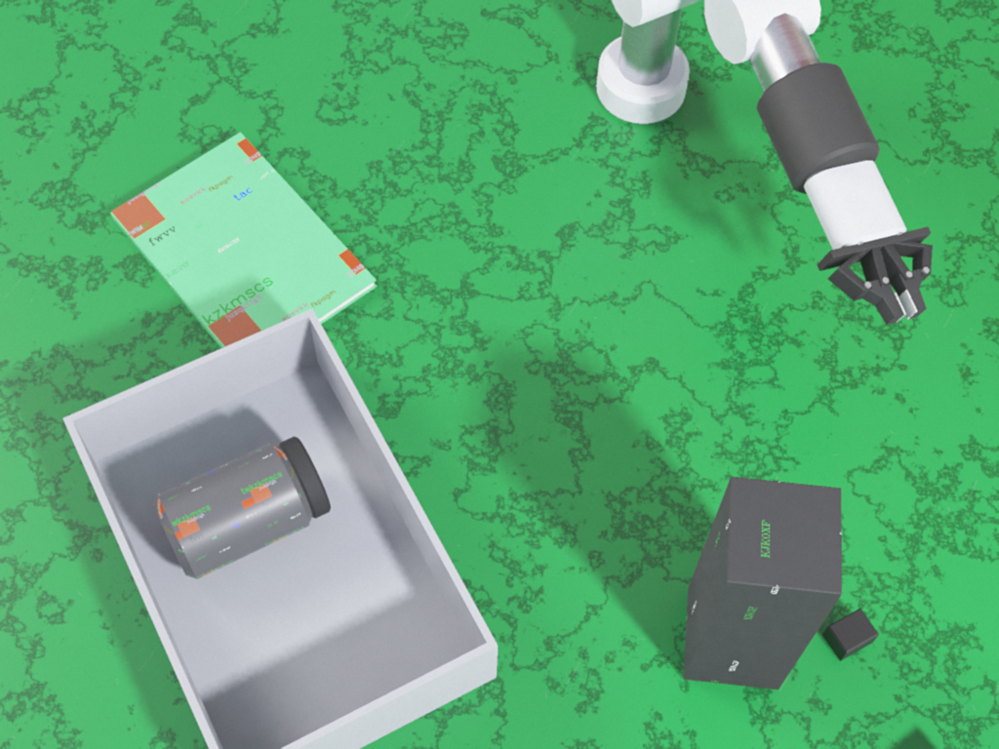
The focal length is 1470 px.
The 3D distance between the book at pixel (x=241, y=245) and the jar at pixel (x=242, y=506) comes to 10.5in.
The book at pixel (x=241, y=245) is at a depth of 48.1in.
The jar at pixel (x=242, y=506) is farther from the camera than the box at pixel (x=763, y=581) by 6.6in.
The block at pixel (x=850, y=634) has a depth from the camera of 41.7in.
From where the picture was taken, the surface at (x=246, y=747) is about 40.7in away.
Seen from the camera, the surface at (x=787, y=452) lies at a depth of 45.3in.
The surface at (x=67, y=352) and the block at pixel (x=850, y=634) are 25.5in apart.
